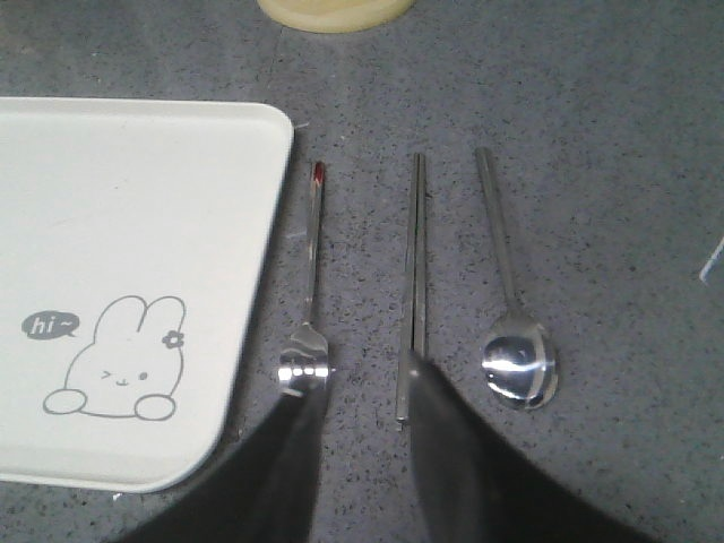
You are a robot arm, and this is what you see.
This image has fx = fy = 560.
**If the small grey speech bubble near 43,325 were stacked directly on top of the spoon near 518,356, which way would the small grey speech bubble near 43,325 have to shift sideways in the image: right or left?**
right

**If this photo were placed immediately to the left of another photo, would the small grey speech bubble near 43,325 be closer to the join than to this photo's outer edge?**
no

